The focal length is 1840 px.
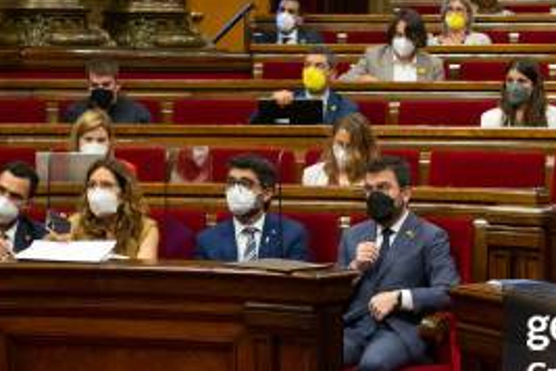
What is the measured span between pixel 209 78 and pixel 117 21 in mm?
1049

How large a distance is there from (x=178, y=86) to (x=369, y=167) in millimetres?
3707

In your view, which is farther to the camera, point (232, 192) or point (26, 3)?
point (26, 3)

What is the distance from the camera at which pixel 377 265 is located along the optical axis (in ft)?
19.0

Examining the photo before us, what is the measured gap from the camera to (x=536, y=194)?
5.91 m

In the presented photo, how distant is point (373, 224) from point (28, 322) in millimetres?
1141

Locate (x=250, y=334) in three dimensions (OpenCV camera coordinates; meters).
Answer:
(-0.08, 0.42, 5.25)

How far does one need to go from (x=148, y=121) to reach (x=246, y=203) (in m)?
2.77

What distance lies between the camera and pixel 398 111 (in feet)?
28.5

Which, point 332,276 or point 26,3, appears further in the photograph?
point 26,3

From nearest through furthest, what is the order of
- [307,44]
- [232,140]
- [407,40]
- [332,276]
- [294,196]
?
[332,276] → [294,196] → [232,140] → [407,40] → [307,44]

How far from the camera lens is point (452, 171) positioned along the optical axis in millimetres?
7172

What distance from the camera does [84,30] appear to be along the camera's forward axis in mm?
10901

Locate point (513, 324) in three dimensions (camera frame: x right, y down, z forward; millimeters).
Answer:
(356, 210, 2769)

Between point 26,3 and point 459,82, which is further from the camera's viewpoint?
point 26,3

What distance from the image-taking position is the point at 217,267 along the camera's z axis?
5.32 m

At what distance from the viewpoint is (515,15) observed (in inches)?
471

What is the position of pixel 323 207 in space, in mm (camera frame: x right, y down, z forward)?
(154, 74, 6201)

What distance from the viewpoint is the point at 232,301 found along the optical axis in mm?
5284

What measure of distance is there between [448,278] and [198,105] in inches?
149

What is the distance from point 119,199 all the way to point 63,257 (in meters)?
0.57

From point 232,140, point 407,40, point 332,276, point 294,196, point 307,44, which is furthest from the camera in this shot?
point 307,44

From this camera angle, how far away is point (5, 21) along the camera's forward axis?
10.9 metres
